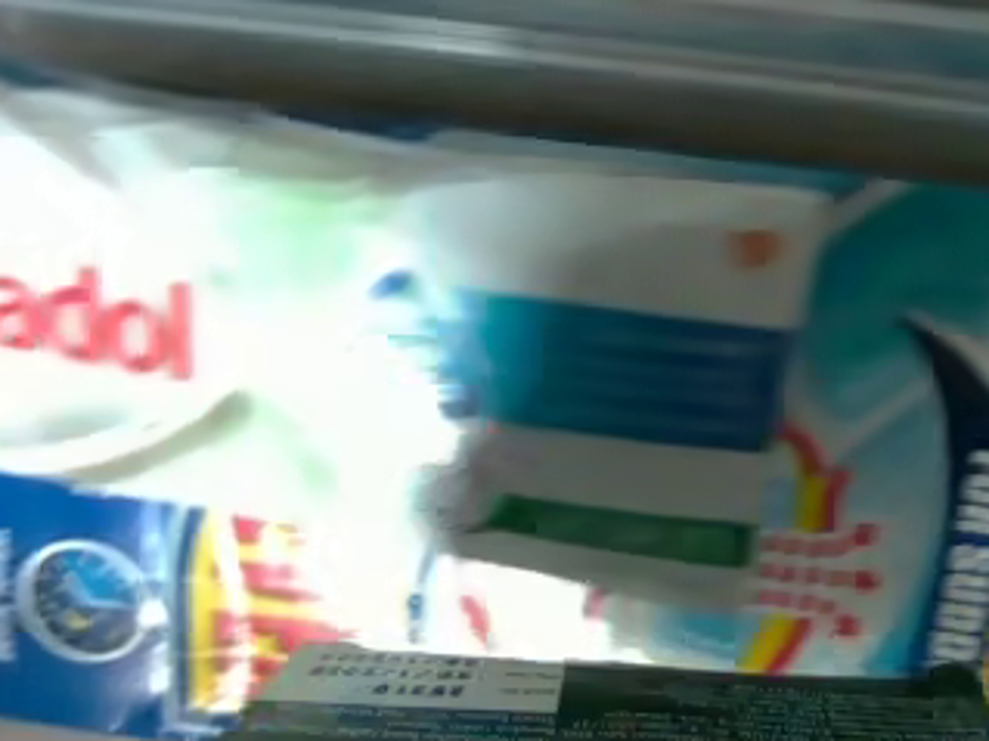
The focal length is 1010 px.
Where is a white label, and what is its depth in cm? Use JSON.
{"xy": [336, 671], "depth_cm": 8.9}
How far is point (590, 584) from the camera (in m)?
0.122
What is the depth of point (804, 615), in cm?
14.9
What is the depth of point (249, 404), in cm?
11.4
